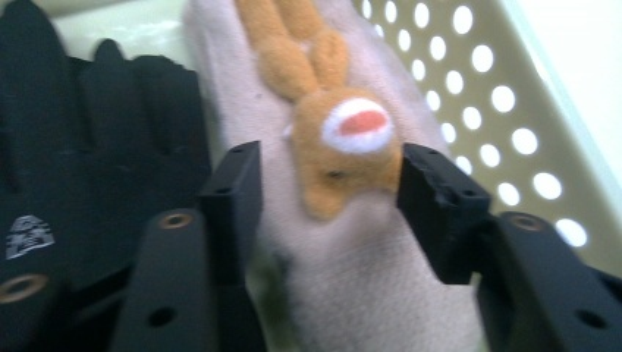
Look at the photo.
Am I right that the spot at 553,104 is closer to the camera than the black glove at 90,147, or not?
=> yep
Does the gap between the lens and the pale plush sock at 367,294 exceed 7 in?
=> nope
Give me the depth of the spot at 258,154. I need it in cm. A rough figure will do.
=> 10 cm
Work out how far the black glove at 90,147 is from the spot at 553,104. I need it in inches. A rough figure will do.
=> 6 in
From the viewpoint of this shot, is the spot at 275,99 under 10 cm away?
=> nope
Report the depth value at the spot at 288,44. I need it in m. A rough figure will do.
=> 0.13 m
